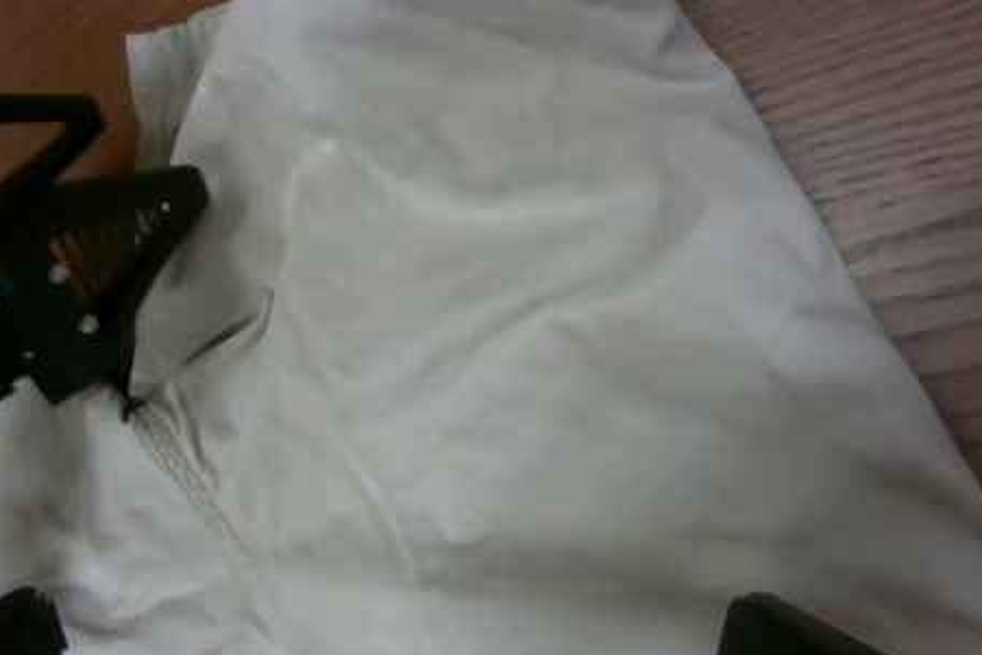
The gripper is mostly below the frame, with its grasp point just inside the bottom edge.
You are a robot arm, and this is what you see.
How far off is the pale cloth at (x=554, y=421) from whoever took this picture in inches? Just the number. 9.1
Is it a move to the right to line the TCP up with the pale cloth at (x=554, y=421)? yes
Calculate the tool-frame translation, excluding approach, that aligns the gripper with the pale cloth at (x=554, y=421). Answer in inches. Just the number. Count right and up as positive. 2.1, -1.6
